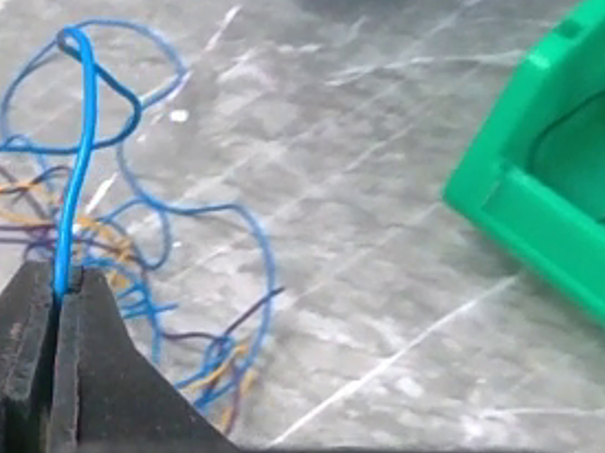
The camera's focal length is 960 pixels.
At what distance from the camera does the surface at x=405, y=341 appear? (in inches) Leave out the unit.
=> 15.3
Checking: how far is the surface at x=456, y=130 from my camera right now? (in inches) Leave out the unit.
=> 16.3
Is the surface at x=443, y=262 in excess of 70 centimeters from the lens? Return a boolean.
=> False
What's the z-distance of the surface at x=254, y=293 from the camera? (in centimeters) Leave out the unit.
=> 39.8
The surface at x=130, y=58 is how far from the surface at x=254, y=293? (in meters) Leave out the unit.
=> 0.129
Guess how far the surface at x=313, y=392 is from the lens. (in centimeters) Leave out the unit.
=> 38.3
